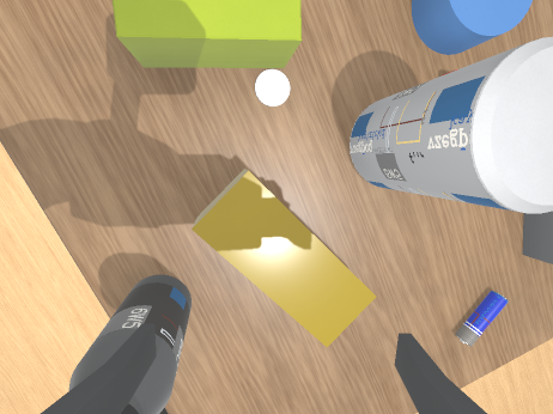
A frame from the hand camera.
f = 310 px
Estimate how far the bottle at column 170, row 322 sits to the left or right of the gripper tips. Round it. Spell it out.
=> left: two inches
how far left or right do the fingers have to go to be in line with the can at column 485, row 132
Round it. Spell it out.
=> right: three inches
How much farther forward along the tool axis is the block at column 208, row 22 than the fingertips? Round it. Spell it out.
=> three inches
